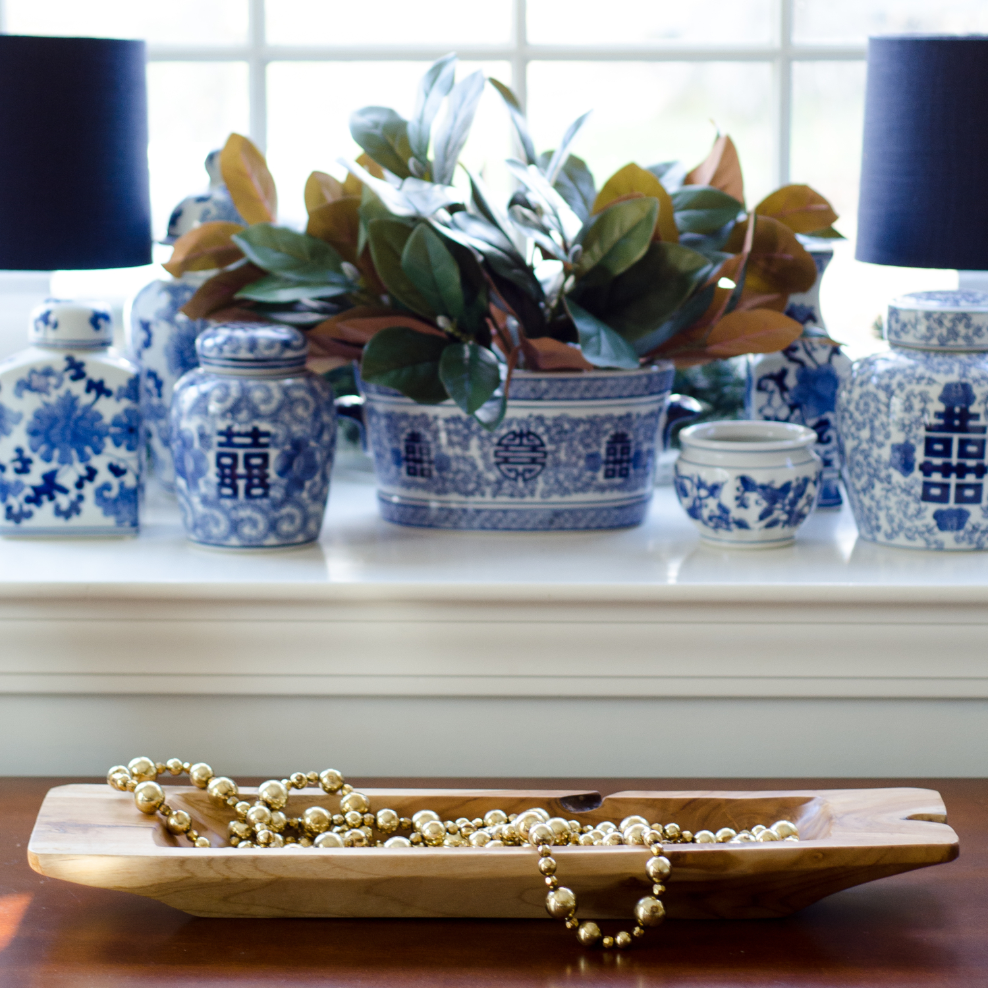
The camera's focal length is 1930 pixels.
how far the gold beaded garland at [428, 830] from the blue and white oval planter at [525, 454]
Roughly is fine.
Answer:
42 centimetres
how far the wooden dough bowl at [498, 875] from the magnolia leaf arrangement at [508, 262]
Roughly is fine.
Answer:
55 centimetres
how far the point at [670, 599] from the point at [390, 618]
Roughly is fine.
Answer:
22 centimetres
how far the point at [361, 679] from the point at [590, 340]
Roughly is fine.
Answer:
32 centimetres
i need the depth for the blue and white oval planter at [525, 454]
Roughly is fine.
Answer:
161 centimetres
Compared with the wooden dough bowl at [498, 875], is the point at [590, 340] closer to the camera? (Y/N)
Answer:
N
